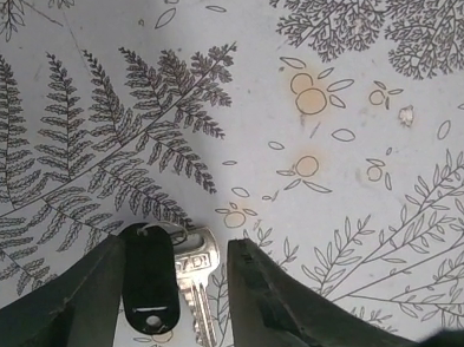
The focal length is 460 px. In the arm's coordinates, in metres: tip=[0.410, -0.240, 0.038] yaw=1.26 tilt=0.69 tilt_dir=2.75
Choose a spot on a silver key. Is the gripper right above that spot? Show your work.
Silver key: pixel (198, 261)
Going straight down, the gripper lands at: (169, 229)
Offset right in the picture ≈ 0.011 m
Offset up in the picture ≈ -0.014 m
Picture right, in the arm's axes = (cos(yaw), sin(yaw)) = (cos(1.26), sin(1.26)) = (0.306, 0.952)
Picture up, in the arm's axes = (-sin(yaw), cos(yaw)) = (-0.952, 0.306)
Move = offset right × picture right + offset up × picture up = 0.011 × (0.306, 0.952) + (-0.014) × (-0.952, 0.306) = (0.017, 0.006) m
Target = tip + move = (0.410, -0.240) + (0.017, 0.006) = (0.427, -0.234) m
Distance to move = √(0.017² + 0.006²) = 0.018 m
Lined up (within 0.02 m)? 0.018 < 0.02, so yes
